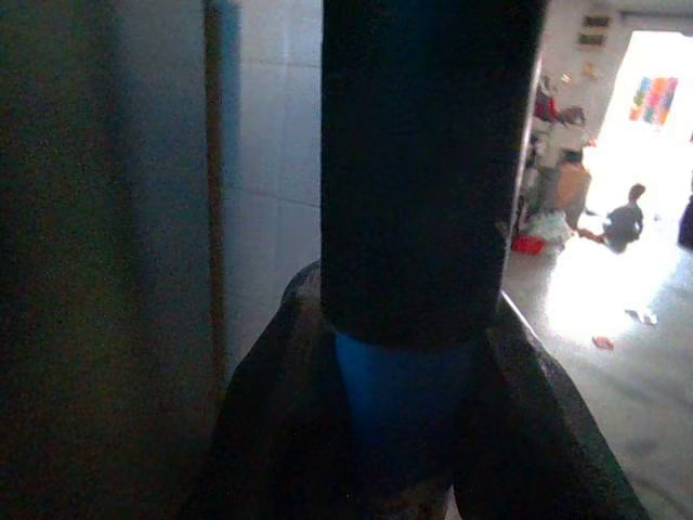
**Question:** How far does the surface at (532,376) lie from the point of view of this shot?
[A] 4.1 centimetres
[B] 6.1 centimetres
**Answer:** B

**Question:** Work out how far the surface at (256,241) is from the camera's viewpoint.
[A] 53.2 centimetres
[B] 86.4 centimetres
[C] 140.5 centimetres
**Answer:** B

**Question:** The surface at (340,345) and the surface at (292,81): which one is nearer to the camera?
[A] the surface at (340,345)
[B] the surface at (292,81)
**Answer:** A

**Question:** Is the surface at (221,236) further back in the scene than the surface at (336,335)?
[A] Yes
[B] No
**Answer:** A

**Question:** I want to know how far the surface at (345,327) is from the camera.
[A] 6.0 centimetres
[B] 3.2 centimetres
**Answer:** A

